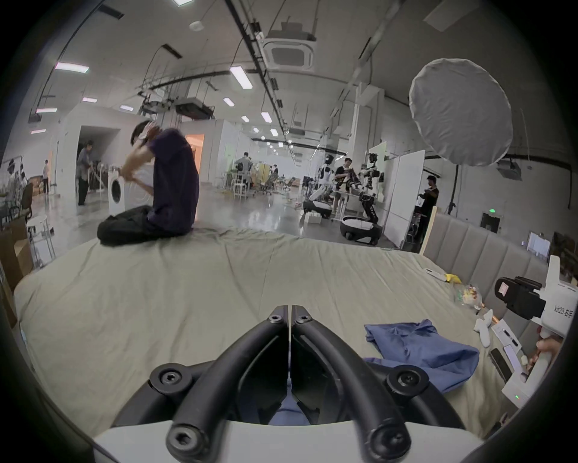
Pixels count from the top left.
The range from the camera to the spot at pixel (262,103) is 5.77 metres.
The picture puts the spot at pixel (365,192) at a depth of 2.52 metres.
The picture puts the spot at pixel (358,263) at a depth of 0.78 metres.
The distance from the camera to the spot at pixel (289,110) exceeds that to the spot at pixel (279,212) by 2.18 metres.
